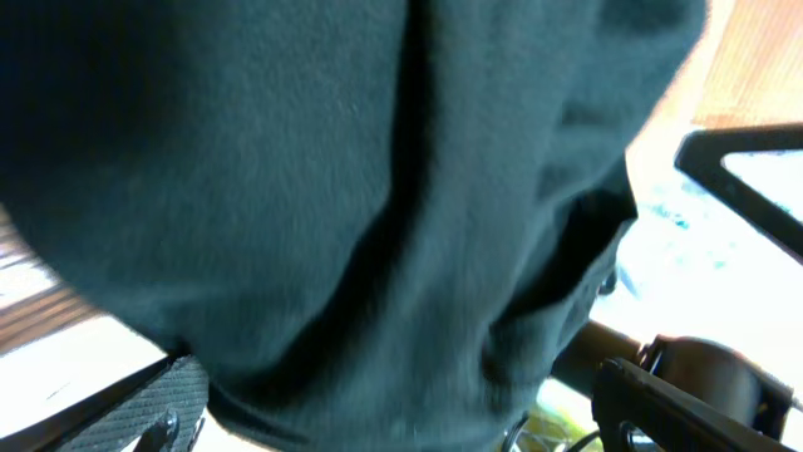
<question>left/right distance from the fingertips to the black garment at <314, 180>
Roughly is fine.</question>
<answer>left: 2 cm</answer>
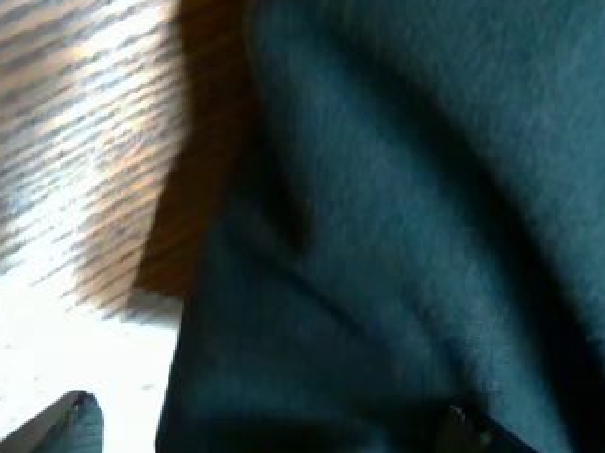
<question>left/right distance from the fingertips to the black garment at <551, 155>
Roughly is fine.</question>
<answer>right: 4 cm</answer>
